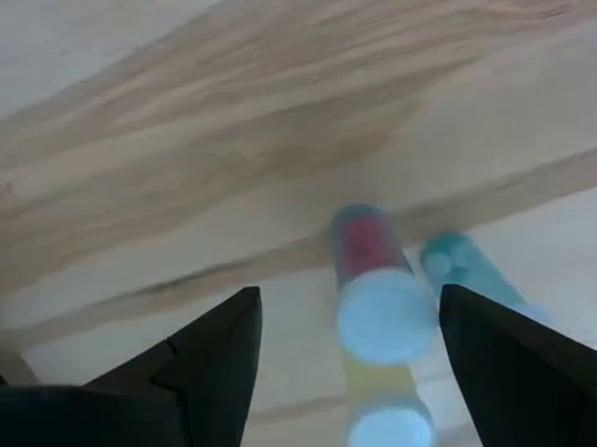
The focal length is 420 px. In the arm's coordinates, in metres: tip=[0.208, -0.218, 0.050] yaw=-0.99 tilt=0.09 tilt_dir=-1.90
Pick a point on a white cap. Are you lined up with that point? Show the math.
White cap: pixel (387, 314)
Spot straight below the gripper: (351, 305)
Error right in the image ≈ 0.009 m
Error up in the image ≈ 0.000 m
Image right, in the arm's axes = (cos(yaw), sin(yaw)) = (cos(-0.99), sin(-0.99)) = (0.549, -0.836)
Image up, in the arm's axes = (-sin(yaw), cos(yaw)) = (0.836, 0.549)
Move = error right × image right + error up × image up = 0.009 × (0.549, -0.836) + 0.000 × (0.836, 0.549) = (0.005, -0.008) m
Goal = tip + move = (0.208, -0.218) + (0.005, -0.008) = (0.213, -0.226) m
Distance to move = √(0.005² + (-0.008)²) = 0.009 m
Lined up (within 0.02 m)? 0.009 < 0.02, so yes
